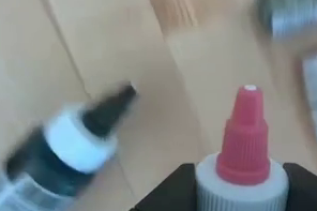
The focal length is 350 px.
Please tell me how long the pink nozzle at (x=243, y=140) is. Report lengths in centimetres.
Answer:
Approximately 2.5 cm
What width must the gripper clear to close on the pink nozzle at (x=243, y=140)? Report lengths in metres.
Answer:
Approximately 0.011 m
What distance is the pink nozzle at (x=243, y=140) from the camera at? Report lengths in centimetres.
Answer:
Approximately 8.8 cm
